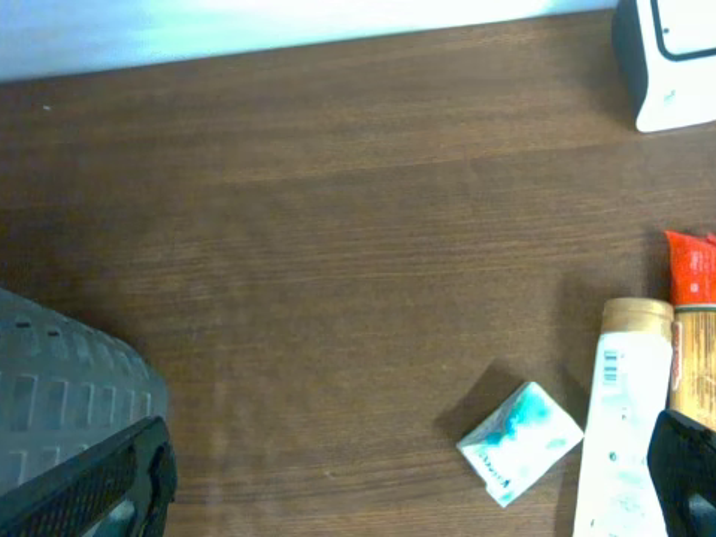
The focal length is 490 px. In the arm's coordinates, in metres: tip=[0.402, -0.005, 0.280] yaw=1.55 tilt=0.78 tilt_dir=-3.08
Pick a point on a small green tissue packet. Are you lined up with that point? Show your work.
Small green tissue packet: pixel (527, 433)
Spot straight below the gripper: (441, 433)
Error right in the image ~ 0.060 m
Error up in the image ~ 0.000 m
Image right, in the arm's axes = (cos(yaw), sin(yaw)) = (cos(1.55), sin(1.55)) = (0.021, 1.000)
Image up, in the arm's axes = (-sin(yaw), cos(yaw)) = (-1.000, 0.021)
Move = error right * image right + error up * image up = 0.060 * (0.021, 1.000) + 0.000 * (-1.000, 0.021) = (0.001, 0.060) m
Goal = tip + move = (0.402, -0.005) + (0.001, 0.060) = (0.403, 0.055) m
Distance to move = sqrt(0.001**2 + 0.060**2) = 0.060 m
Lined up (within 0.02 m)? 0.060 >= 0.02, so no
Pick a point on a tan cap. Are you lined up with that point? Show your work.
Tan cap: pixel (630, 313)
Spot straight below the gripper: (441, 433)
Error right in the image ~ 0.137 m
Error up in the image ~ 0.083 m
Image right, in the arm's axes = (cos(yaw), sin(yaw)) = (cos(1.55), sin(1.55)) = (0.021, 1.000)
Image up, in the arm's axes = (-sin(yaw), cos(yaw)) = (-1.000, 0.021)
Move = error right * image right + error up * image up = 0.137 * (0.021, 1.000) + 0.083 * (-1.000, 0.021) = (-0.080, 0.139) m
Goal = tip + move = (0.402, -0.005) + (-0.080, 0.139) = (0.322, 0.134) m
Distance to move = sqrt((-0.080)**2 + 0.139**2) = 0.160 m
Lined up (within 0.02 m)? 0.160 >= 0.02, so no
